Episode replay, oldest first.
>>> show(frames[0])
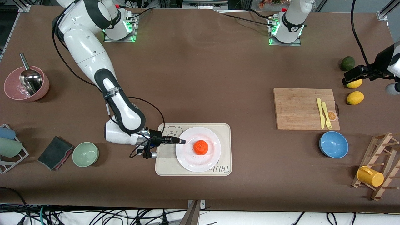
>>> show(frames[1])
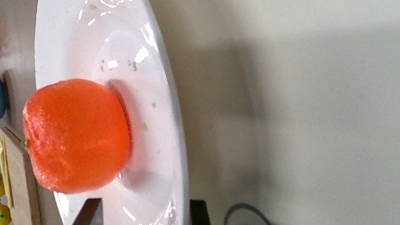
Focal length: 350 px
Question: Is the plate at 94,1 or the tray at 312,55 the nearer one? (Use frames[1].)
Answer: The tray

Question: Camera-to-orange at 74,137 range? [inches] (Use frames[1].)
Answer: 8 in

